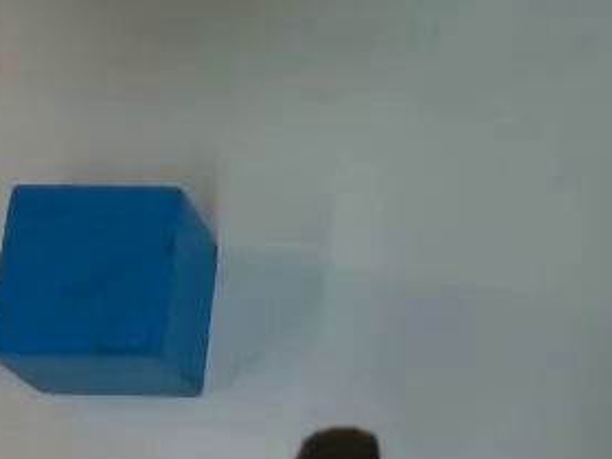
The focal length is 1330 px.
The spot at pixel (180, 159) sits 44.0 cm from the camera.
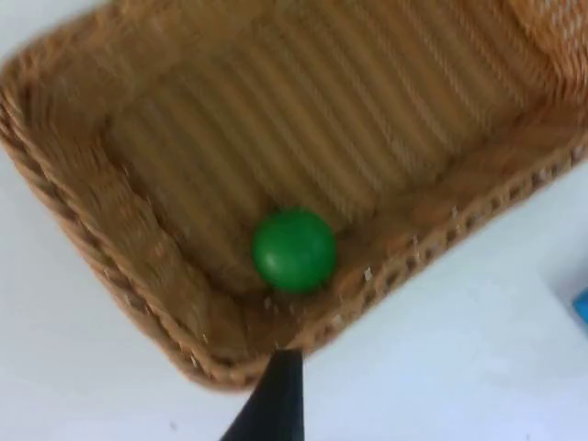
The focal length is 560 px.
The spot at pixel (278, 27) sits 31.6 cm from the camera.
